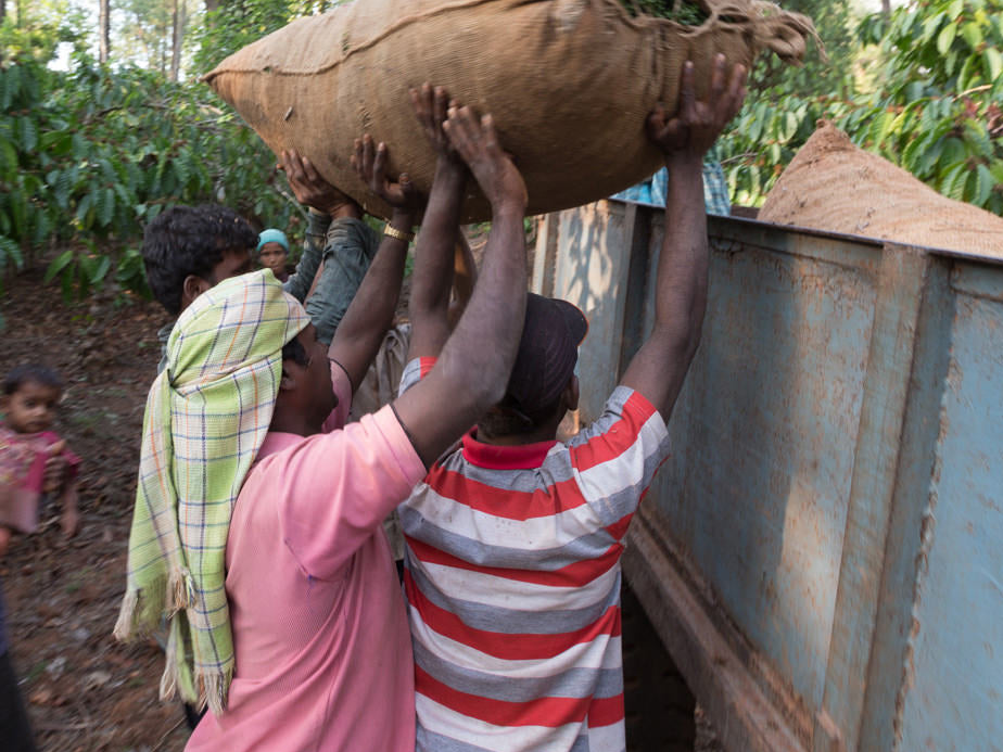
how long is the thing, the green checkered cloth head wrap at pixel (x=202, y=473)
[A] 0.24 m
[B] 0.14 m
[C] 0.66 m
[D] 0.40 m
[C]

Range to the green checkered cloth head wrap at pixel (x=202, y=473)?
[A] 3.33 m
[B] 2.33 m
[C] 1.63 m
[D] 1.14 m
[C]

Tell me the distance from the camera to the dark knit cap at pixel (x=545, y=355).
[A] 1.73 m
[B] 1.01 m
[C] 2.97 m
[A]

